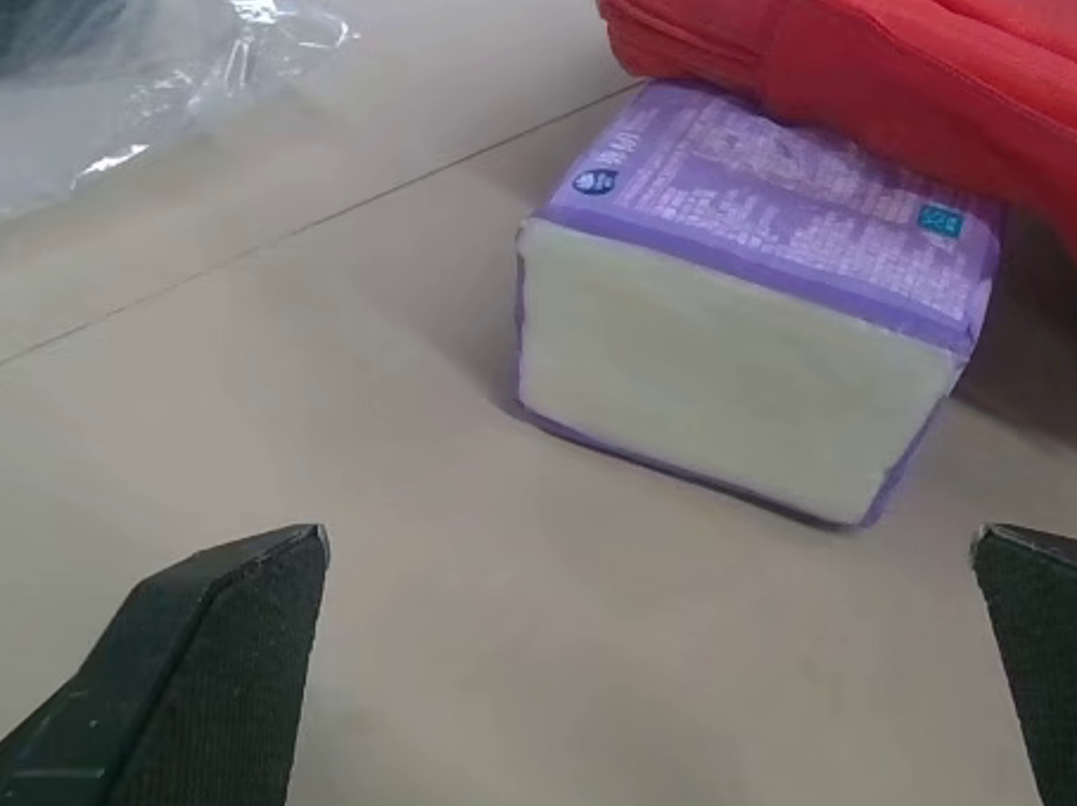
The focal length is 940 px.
- Can I get the width of the purple packet? Measure in cm.
- 9cm wide.
- distance camera the purple packet
Measure in cm.
- Its depth is about 18cm.
